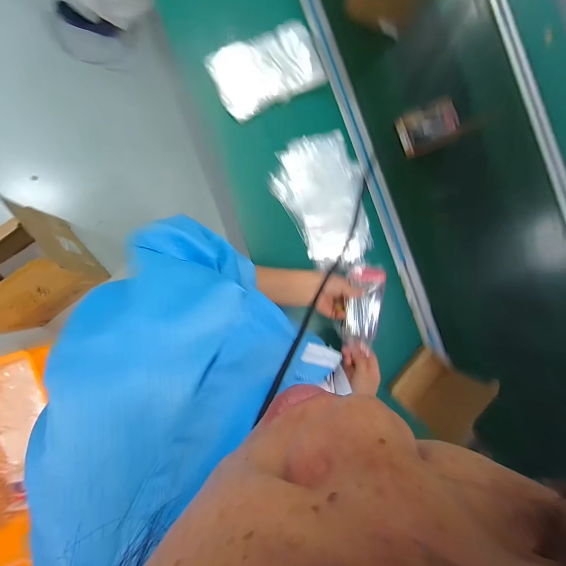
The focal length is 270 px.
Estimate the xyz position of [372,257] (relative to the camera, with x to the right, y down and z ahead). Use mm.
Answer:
(201, -57, 610)

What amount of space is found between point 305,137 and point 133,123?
1.470m

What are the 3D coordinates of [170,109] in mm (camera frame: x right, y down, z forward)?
(-630, -966, 1514)

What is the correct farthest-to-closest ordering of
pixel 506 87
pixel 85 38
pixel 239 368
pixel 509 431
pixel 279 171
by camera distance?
pixel 85 38, pixel 509 431, pixel 506 87, pixel 279 171, pixel 239 368

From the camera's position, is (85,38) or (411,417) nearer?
(411,417)

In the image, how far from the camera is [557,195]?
29.71 inches

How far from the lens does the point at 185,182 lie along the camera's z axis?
1.705m

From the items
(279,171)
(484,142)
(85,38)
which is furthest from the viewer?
(85,38)

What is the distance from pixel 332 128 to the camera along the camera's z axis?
1.966ft

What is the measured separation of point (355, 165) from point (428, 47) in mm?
429

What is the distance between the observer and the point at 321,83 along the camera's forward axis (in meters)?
0.601

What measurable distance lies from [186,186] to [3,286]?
103.7cm

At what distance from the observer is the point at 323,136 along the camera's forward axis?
59.3 cm

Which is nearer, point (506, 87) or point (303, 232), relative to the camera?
point (303, 232)

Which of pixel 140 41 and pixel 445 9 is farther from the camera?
pixel 140 41

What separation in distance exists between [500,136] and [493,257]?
38.6 cm

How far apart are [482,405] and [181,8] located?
3.640 feet

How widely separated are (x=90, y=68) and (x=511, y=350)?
232.5cm

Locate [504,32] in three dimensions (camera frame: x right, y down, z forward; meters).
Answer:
(0.632, -0.716, 0.776)

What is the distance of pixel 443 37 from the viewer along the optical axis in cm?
68.5

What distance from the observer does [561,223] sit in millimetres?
757

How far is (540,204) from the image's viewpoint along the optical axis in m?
0.787

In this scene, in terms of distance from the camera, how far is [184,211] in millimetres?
1739
